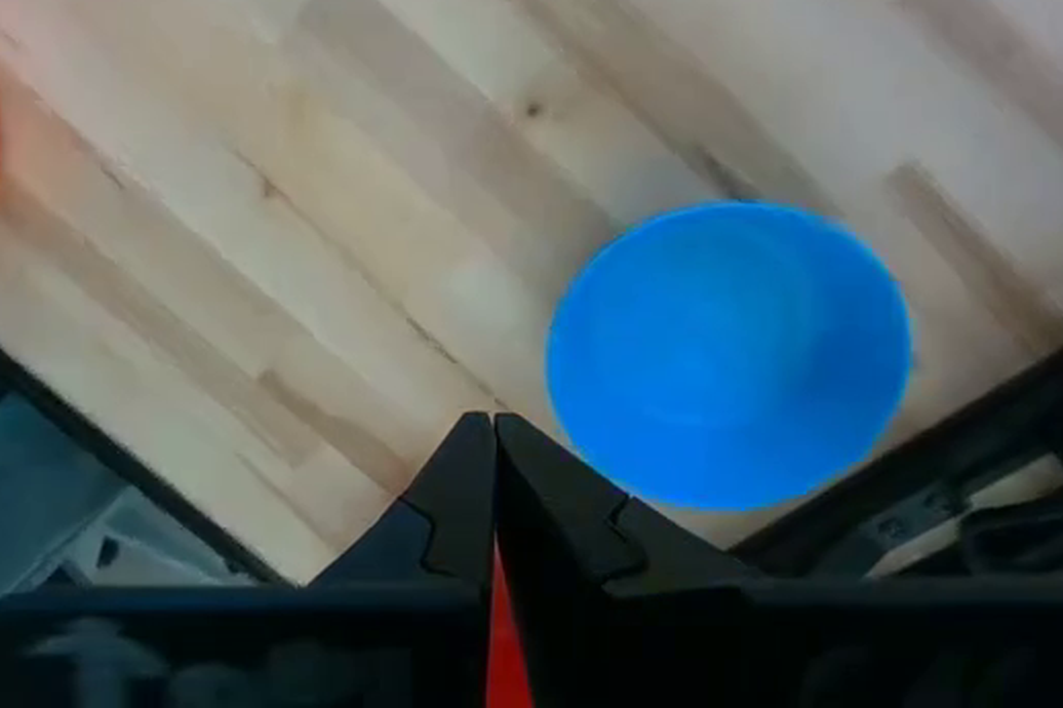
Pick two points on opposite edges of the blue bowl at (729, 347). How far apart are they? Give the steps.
Actual size ≈ 11.7 cm
Opposite edges: (549, 346), (908, 366)
Size in pixels = sqrt((908 - 549)^2 + (366 - 346)^2) = 360 px
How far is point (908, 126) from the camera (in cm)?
22.8
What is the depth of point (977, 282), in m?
0.242
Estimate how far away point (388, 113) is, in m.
0.267
